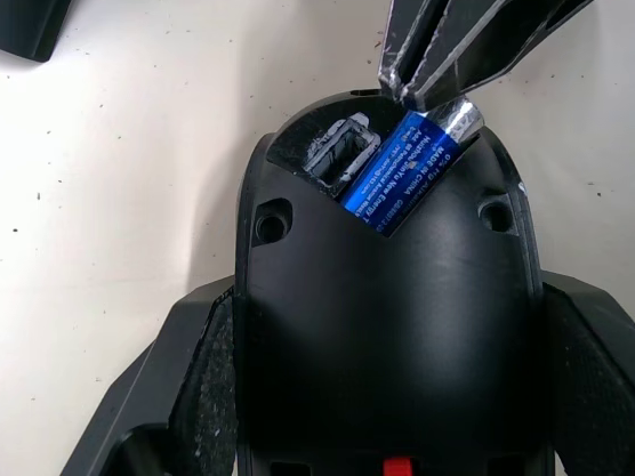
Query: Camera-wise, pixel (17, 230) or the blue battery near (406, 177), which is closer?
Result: The blue battery near (406, 177).
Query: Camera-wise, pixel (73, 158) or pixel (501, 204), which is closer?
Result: Pixel (501, 204).
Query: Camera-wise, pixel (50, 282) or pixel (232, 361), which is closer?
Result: Pixel (232, 361).
